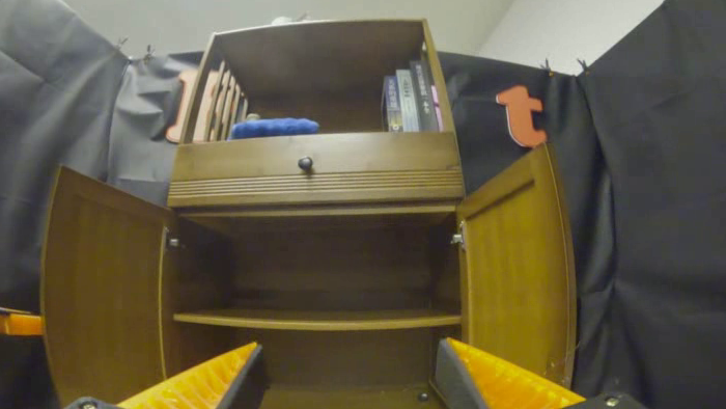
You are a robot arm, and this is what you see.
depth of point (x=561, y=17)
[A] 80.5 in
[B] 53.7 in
[B] 53.7 in

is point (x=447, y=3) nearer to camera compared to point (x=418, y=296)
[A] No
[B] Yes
[A] No

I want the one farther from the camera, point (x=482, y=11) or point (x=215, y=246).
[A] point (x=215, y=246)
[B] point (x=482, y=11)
[B] point (x=482, y=11)

